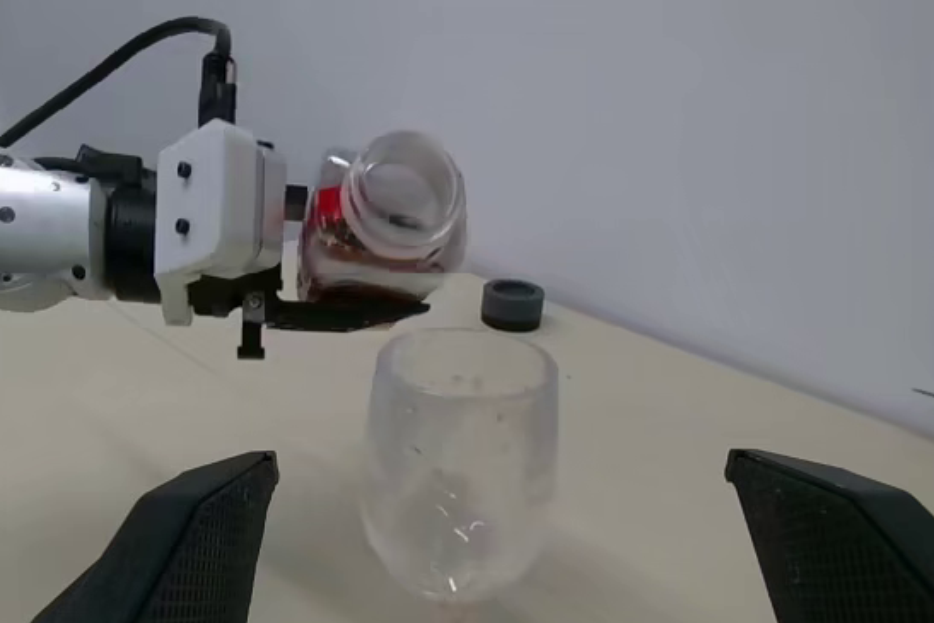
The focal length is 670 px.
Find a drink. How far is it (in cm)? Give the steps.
Location: (345, 256)
Edge pixels: (306, 215), (467, 215)
Span in the image = 467 - 306 = 161 px
Real span: about 5.9 cm
Depth = focal length * real span / span in the image = 670 * 5.9 / 161 = 24.6 cm
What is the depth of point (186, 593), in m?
0.069
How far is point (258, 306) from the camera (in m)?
0.287
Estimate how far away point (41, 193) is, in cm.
24.9
